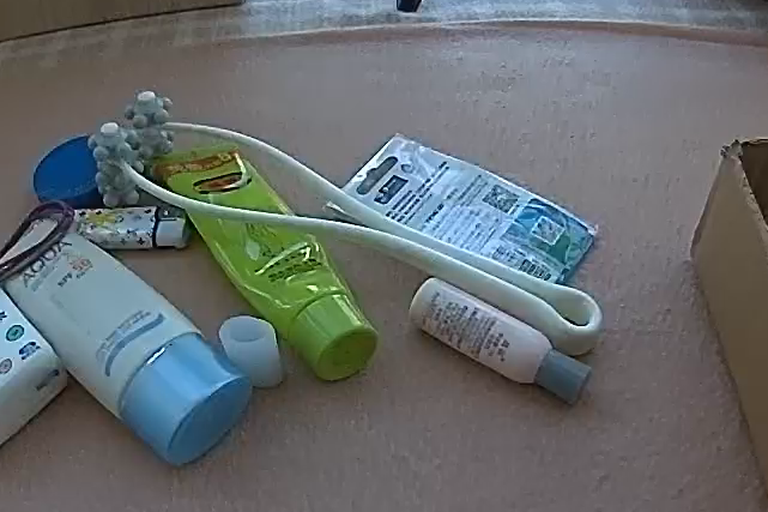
> I'm trying to figure out the layout here. Is the green cap @ (x=333, y=336) on the left or the right of the small pale blue cap @ (x=187, y=396) in the photo?
right
> To end up at the small pale blue cap @ (x=187, y=396), should the grey cap @ (x=560, y=374) be nudged left or right?
left
> So the gripper opens to 100 mm. Is the small pale blue cap @ (x=187, y=396) narrow enough for it?
yes
> Do you think the green cap @ (x=333, y=336) is too wide for the gripper fingers if they open to 50 mm?
no
